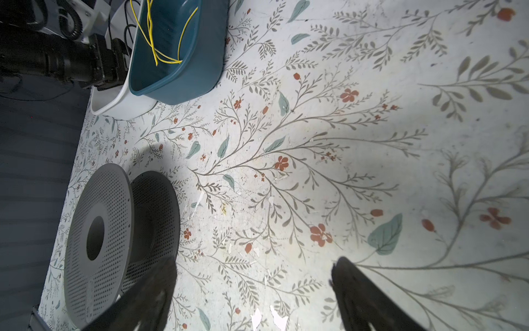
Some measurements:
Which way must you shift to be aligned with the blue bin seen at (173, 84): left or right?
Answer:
left
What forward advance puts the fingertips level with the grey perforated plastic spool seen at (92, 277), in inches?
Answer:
3.5
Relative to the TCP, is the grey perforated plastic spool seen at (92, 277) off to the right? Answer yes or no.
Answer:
No
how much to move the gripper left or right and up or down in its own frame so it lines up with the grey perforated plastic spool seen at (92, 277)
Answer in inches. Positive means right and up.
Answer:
(-8.1, -5.7)
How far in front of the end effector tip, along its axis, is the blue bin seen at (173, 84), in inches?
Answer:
8.2
